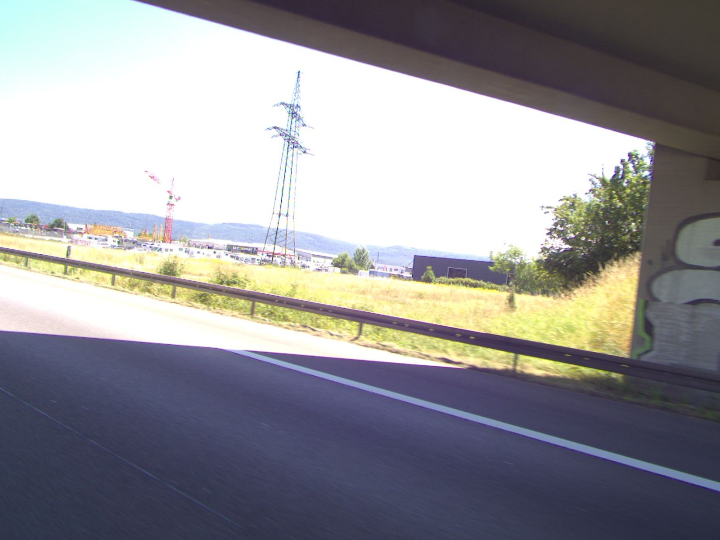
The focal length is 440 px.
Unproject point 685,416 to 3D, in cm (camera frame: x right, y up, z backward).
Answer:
(553, -240, -722)

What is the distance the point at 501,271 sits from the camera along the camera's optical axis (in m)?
22.4

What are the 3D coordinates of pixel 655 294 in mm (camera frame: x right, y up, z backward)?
(7170, -565, -10379)

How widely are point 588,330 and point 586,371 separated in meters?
3.13

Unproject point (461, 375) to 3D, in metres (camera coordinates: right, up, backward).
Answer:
(1.95, -1.94, -8.35)

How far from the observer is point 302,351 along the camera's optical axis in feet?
28.7

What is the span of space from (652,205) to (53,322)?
13.2 metres

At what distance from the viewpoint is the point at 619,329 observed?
12.1 meters

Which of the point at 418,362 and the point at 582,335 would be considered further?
the point at 582,335

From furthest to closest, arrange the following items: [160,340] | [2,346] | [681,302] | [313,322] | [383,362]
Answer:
[313,322] > [681,302] > [383,362] > [160,340] > [2,346]

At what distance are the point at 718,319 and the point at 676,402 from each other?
239cm

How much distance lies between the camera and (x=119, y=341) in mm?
7478

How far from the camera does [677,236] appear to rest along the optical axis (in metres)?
10.3

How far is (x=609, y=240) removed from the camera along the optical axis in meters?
23.0

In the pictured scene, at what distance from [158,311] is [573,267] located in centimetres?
2138

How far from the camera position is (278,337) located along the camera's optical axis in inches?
406

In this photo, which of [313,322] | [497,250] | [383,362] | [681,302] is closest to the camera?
[383,362]

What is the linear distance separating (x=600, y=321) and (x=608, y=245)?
13.2 m

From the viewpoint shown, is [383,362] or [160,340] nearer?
[160,340]

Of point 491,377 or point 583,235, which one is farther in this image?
point 583,235

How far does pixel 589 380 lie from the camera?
385 inches

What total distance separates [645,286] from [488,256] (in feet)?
40.7

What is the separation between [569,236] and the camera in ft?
84.5
